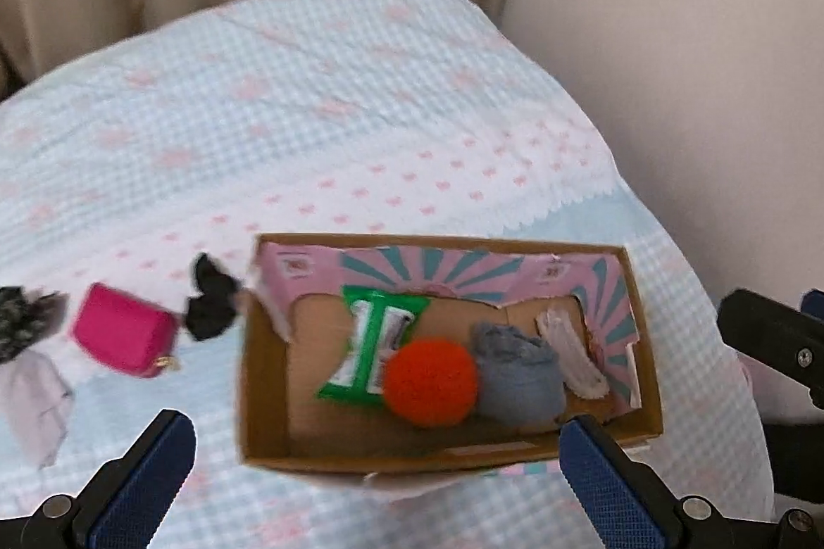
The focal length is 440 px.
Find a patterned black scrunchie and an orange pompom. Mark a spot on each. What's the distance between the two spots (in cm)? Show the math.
Patterned black scrunchie: pixel (8, 329), depth ≈ 33.9 cm
Orange pompom: pixel (429, 381), depth ≈ 31.8 cm
Difference in the image plane ≈ 43.4 cm
Depth difference = 33.9 − 31.8 = 2.1 cm
Distance = √(difference in the image plane² + depth difference²) = √(43.4² + 2.1²) = 43.5 cm
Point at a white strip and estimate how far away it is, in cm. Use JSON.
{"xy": [575, 362], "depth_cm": 34.2}
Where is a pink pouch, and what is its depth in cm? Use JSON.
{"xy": [120, 334], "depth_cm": 33.9}
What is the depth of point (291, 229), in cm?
43.0
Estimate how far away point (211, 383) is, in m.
0.36
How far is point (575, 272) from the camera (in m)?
0.34
